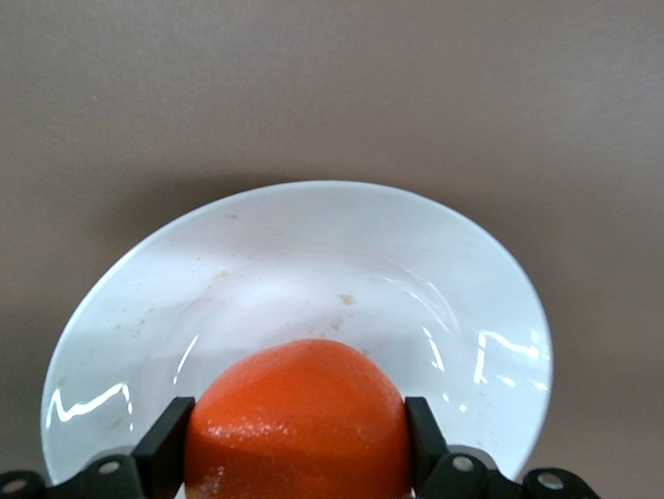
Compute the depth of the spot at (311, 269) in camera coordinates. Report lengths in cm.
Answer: That's 19.5 cm.
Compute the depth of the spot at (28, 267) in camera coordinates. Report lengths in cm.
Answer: That's 18.1 cm.
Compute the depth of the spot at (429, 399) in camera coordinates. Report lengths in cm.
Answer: That's 22.9 cm.
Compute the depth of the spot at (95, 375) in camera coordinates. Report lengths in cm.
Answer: That's 18.3 cm.
